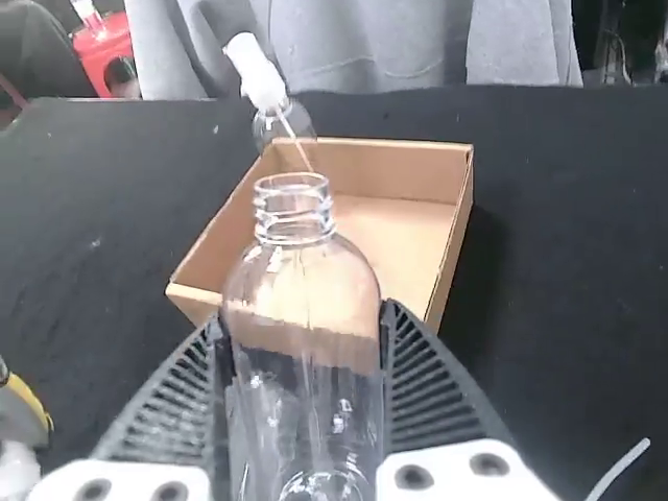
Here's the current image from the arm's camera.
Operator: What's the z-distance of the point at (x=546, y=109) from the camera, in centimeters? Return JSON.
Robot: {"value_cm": 37.7}
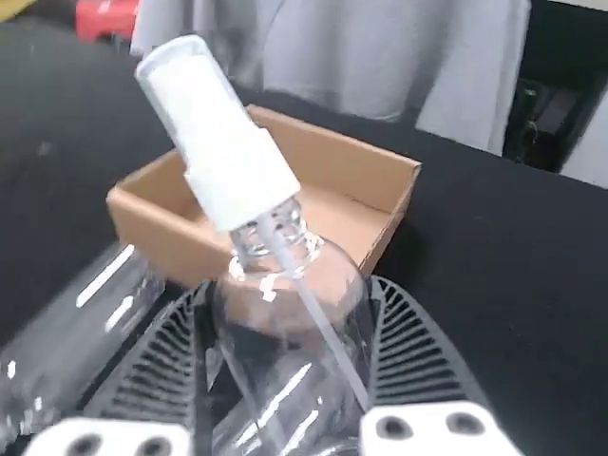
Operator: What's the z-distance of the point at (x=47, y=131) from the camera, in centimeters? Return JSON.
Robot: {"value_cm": 40.8}
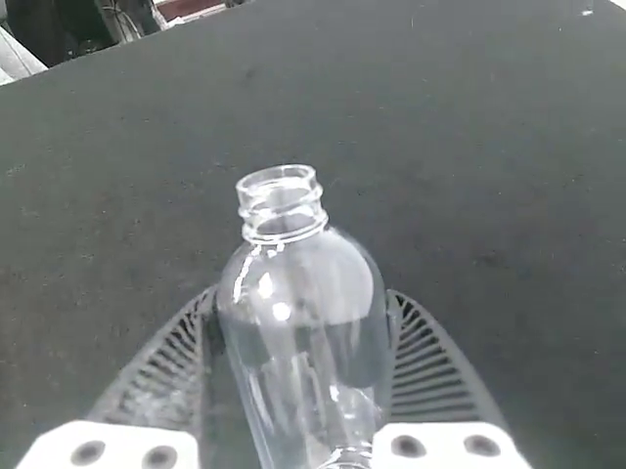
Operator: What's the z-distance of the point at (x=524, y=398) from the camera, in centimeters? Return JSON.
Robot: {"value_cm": 21.7}
